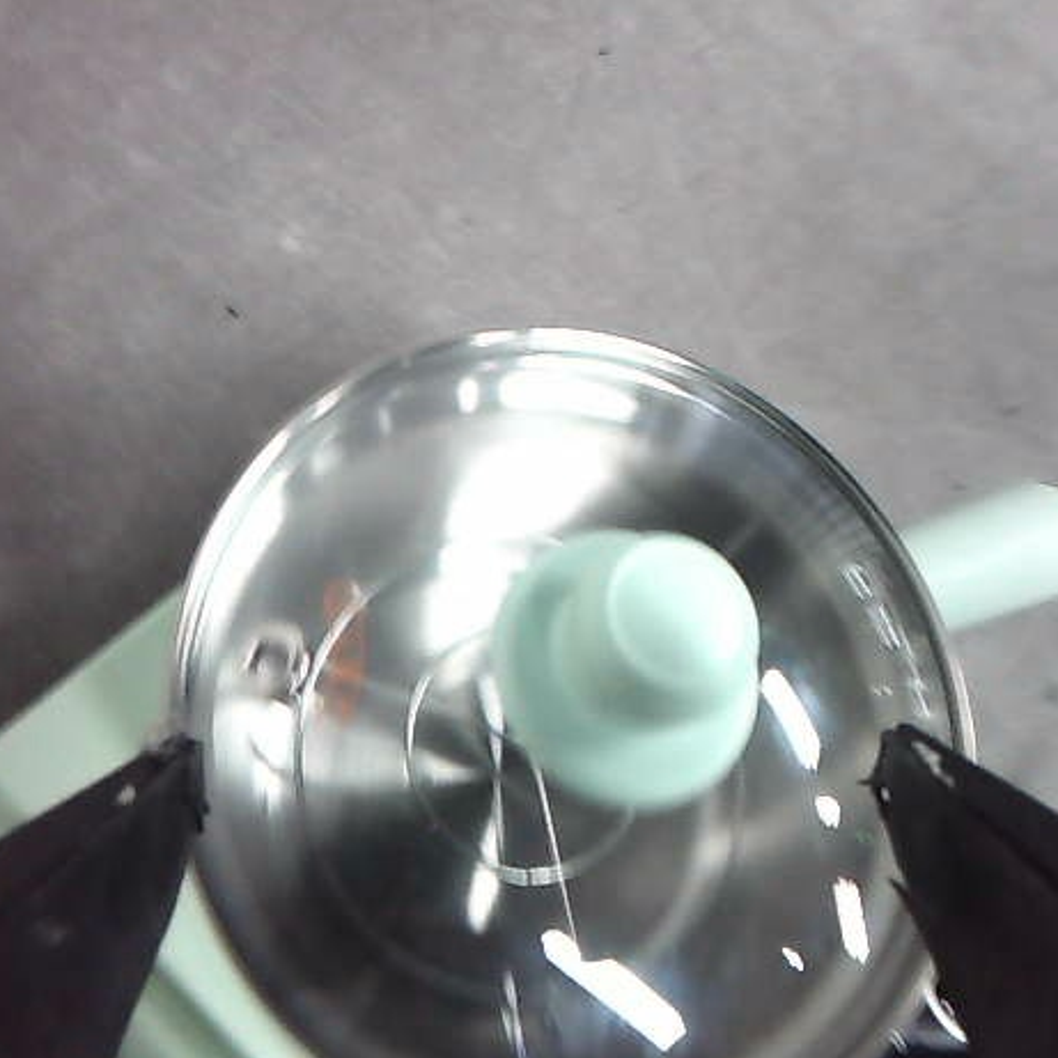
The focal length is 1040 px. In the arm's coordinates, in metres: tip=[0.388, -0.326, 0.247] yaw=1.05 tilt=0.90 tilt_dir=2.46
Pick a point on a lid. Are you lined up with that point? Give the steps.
Lid: pixel (572, 721)
Going straight down, the gripper lands at: (462, 889)
Gap right in the image ≈ 0.014 m
Gap up in the image ≈ 0.022 m
Image right, in the arm's axes = (cos(yaw), sin(yaw)) = (cos(1.05), sin(1.05)) = (0.498, 0.867)
Image up, in the arm's axes = (-sin(yaw), cos(yaw)) = (-0.867, 0.498)
Move = gap right × image right + gap up × image up = 0.014 × (0.498, 0.867) + 0.022 × (-0.867, 0.498) = (-0.012, 0.023) m
New position = tip + move = (0.388, -0.326) + (-0.012, 0.023) = (0.376, -0.303) m
Length of the move = √((-0.012)² + 0.023²) = 0.026 m
Lined up (within 0.02 m)? 0.026 ≥ 0.02, so no
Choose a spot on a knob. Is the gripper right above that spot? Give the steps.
Knob: pixel (629, 662)
Going straight down, the gripper lands at: (462, 889)
Gap right in the image ≈ 0.019 m
Gap up in the image ≈ 0.025 m
Image right, in the arm's axes = (cos(yaw), sin(yaw)) = (cos(1.05), sin(1.05)) = (0.498, 0.867)
Image up, in the arm's axes = (-sin(yaw), cos(yaw)) = (-0.867, 0.498)
Move = gap right × image right + gap up × image up = 0.019 × (0.498, 0.867) + 0.025 × (-0.867, 0.498) = (-0.012, 0.029) m
New position = tip + move = (0.388, -0.326) + (-0.012, 0.029) = (0.376, -0.297) m
Length of the move = √((-0.012)² + 0.029²) = 0.031 m
Lined up (within 0.02 m)? 0.031 ≥ 0.02, so no
